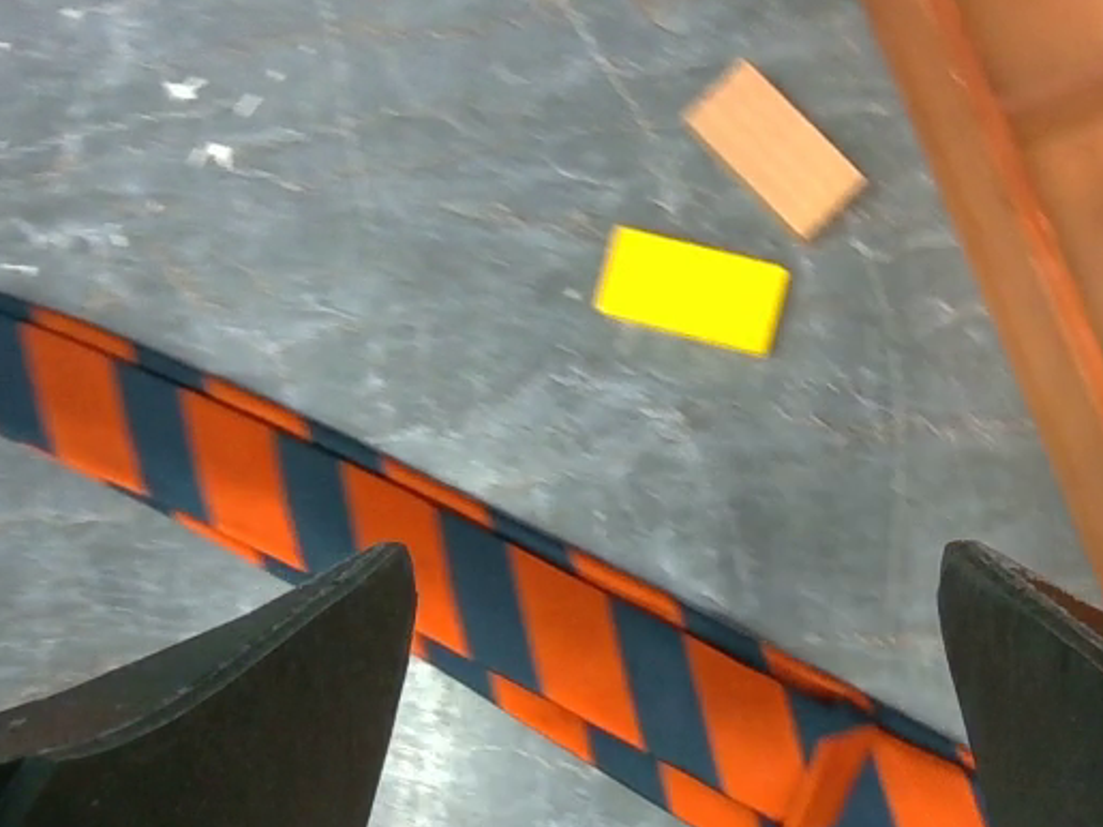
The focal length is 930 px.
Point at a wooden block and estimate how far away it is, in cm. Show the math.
Location: (744, 118)
Edge pixels: (713, 89), (836, 211)
Apparent size = sqrt((836 - 713)**2 + (211 - 89)**2) = 173 px
Physical size ~ 5.0 cm
Depth = focal length * physical size / apparent size = 930 * 5.0 / 173 = 26.9 cm
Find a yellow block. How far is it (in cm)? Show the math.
Location: (686, 290)
Edge pixels: (604, 269), (779, 313)
Apparent size = sqrt((779 - 604)**2 + (313 - 269)**2) = 180 px
Physical size ~ 5.1 cm
Depth = focal length * physical size / apparent size = 930 * 5.1 / 180 = 26.4 cm
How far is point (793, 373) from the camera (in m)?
0.27
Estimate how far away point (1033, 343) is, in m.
0.24
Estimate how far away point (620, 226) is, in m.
0.28
